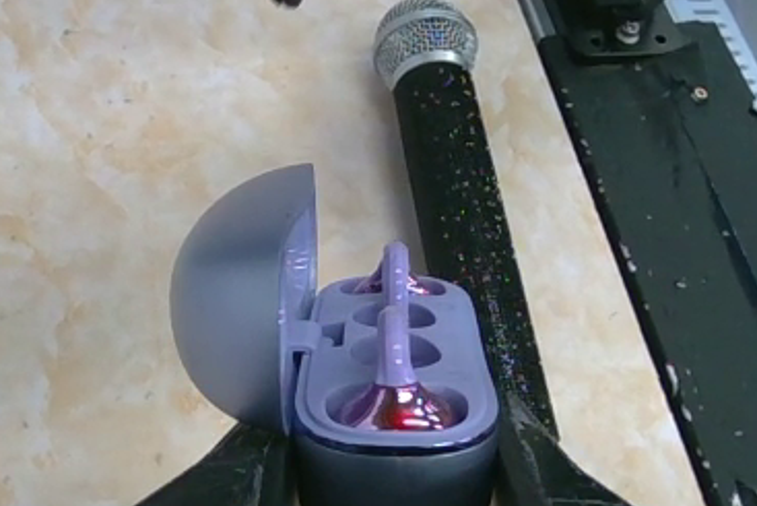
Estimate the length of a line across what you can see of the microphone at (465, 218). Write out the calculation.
Actual size: about 3.7 cm
Edges: (421, 227), (504, 211)
Size in pixels = sqrt((504 - 421)^2 + (227 - 211)^2) = 85 px
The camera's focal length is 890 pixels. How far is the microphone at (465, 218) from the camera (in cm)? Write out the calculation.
Depth = focal length * actual size / size in pixels = 890 * 3.7 / 85 = 38.7 cm
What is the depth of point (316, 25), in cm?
47.3
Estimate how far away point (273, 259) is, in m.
0.116
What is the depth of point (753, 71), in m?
0.515
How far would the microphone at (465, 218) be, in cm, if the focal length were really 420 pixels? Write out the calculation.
Depth = focal length * actual size / size in pixels = 420 * 3.7 / 85 = 18.3 cm
